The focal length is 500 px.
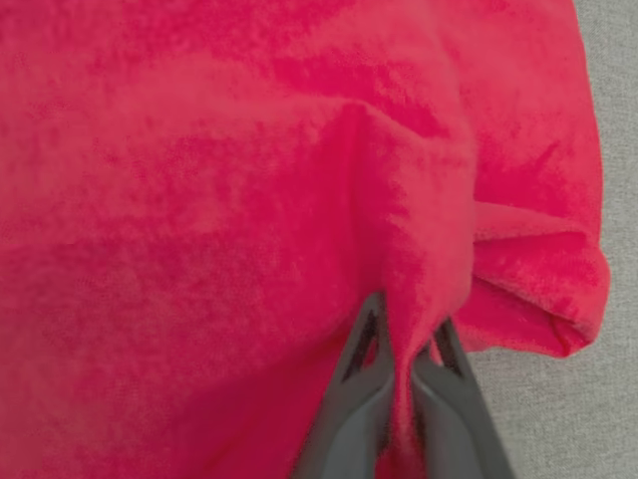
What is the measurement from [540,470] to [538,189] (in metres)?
0.12

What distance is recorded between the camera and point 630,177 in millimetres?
214

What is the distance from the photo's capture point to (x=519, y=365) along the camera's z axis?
0.638 feet

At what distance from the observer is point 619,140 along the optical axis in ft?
0.71

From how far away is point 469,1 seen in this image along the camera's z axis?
175 mm

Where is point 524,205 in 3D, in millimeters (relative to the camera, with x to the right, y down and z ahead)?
(73, -12, 168)

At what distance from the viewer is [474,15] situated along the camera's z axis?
0.565 ft

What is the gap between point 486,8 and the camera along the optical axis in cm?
17.3

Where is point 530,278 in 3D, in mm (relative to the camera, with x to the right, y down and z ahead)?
(74, 14, 168)

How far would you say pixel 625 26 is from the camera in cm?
21.9

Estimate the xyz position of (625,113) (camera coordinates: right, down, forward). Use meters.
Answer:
(0.146, -0.060, 0.217)

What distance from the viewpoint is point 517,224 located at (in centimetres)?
16.5

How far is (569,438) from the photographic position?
0.20m
